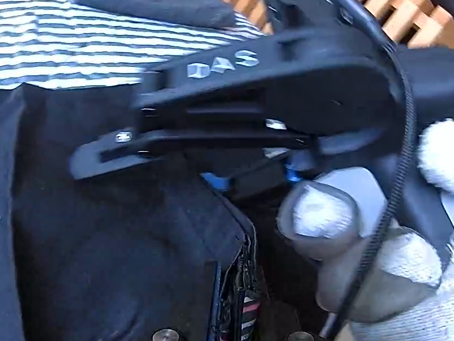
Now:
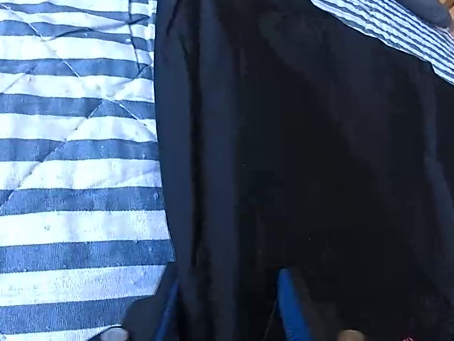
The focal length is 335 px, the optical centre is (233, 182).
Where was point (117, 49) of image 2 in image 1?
out of view
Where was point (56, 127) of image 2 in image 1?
out of view
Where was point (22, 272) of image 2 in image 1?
out of view
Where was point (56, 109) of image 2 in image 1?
out of view
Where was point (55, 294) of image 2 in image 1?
out of view
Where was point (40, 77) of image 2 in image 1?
out of view
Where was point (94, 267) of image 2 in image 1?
out of view
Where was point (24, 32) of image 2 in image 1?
out of view
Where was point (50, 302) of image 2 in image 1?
out of view
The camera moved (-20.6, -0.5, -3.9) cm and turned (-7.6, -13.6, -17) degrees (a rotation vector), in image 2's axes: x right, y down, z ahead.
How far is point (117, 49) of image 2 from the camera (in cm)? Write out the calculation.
In image 1: out of view, so can't triangulate
Depth by eye ~ 14.4 cm
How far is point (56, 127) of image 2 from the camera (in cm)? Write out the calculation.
In image 1: out of view, so can't triangulate
Depth by eye ~ 11.7 cm
